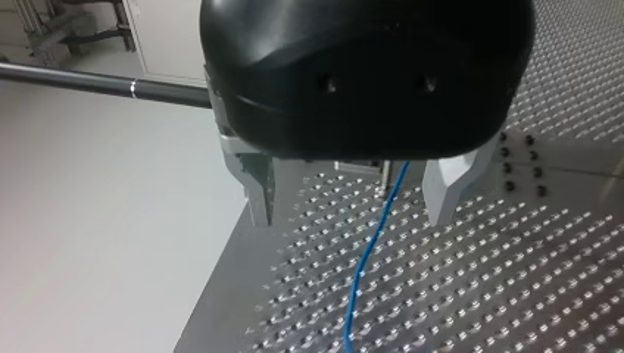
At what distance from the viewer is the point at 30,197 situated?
4.951 feet

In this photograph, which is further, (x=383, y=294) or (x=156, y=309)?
(x=156, y=309)

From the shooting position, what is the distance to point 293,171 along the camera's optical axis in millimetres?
482

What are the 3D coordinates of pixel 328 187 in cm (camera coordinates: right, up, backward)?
(1.4, -0.1, -46.1)

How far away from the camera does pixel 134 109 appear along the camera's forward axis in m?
1.886

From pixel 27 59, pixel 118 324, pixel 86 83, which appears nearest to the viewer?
pixel 86 83

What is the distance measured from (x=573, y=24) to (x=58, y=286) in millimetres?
1387

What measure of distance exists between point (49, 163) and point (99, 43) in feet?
3.049

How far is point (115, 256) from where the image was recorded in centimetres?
133.9

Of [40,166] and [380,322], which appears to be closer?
[380,322]

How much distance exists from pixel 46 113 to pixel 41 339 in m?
1.085

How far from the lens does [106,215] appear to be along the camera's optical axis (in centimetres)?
145.5

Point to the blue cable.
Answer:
(361, 265)

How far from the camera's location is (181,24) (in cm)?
183.5

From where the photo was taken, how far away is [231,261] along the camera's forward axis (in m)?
0.390

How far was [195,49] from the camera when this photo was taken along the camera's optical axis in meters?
1.900

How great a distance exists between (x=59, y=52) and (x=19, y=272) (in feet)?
4.167

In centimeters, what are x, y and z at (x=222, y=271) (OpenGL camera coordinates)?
(-7.9, -7.3, -38.2)
